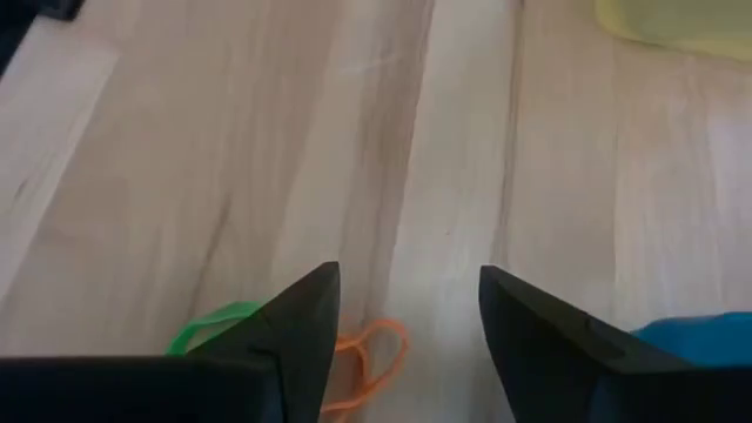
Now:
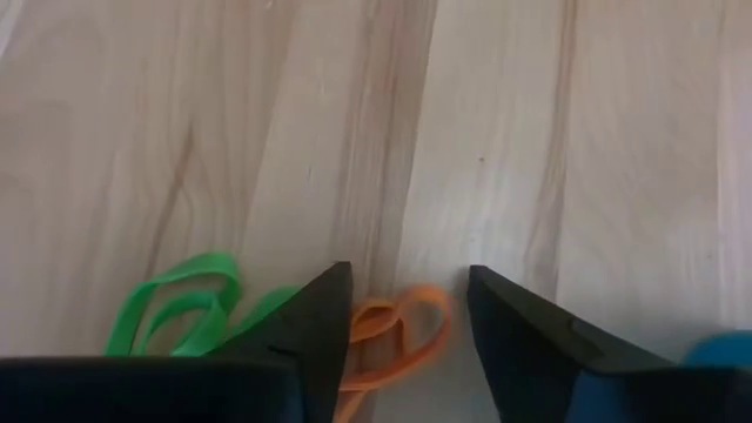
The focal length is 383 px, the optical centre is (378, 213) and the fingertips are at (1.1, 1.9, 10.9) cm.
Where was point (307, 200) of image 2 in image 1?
[316, 258]
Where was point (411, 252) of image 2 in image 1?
[395, 300]
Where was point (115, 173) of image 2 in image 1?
[165, 235]
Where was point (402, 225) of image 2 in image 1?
[388, 278]
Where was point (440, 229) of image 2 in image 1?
[416, 284]
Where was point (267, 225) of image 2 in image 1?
[284, 279]
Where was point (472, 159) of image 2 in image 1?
[441, 232]
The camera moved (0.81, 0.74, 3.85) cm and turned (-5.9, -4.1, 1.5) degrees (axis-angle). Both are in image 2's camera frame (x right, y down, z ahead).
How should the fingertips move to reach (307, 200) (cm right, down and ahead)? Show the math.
Same point in image 1: (316, 258)
Lens distortion: small
Corrected for the turn = (316, 258) rotated by (5.9, 4.1, -1.5) degrees = (345, 219)
Disparity in x = 345 - 307 = 38 px
Pixels from centre = 345 - 378 = -33 px
Depth = (focal length * move right - pixels from centre * move ahead) / disparity = (383 * 0.81 - (-33) * 3.85) / 38 = (310.23 - (-127.05)) / 38 = 437.28 / 38 = 11.5 cm
Right of the camera = (x - centre x) * depth / focal length = (307 - 378) * 11.5 / 383 = -2.1 cm
Down from the camera = (y - centre y) * depth / focal length = (200 - 213) * 11.5 / 383 = -0.4 cm
Offset = (right, down, depth) - fingertips = (-2.1, -0.4, 11.5) - (1.1, 1.9, 10.9) = (-3.2, -2.3, 0.6) cm
Between the fingers? no
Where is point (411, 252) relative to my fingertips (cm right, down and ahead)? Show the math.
Same point in image 1: (395, 300)
Lens distortion: small
Corrected for the turn = (395, 300) rotated by (5.9, 4.1, -1.5) degrees = (424, 259)
Disparity in x = 424 - 411 = 13 px
Pixels from centre = 424 - 378 = 46 px
Depth = (focal length * move right - pixels from centre * move ahead) / disparity = (383 * 0.81 - 46 * 3.85) / 13 = (310.23 - 177.1) / 13 = 133.13 / 13 = 10.2 cm
Right of the camera = (x - centre x) * depth / focal length = (411 - 378) * 10.2 / 383 = 0.9 cm
Down from the camera = (y - centre y) * depth / focal length = (252 - 213) * 10.2 / 383 = 1.0 cm
Offset = (right, down, depth) - fingertips = (0.9, 1.0, 10.2) - (1.1, 1.9, 10.9) = (-0.2, -0.9, -0.7) cm
Between the fingers? maybe
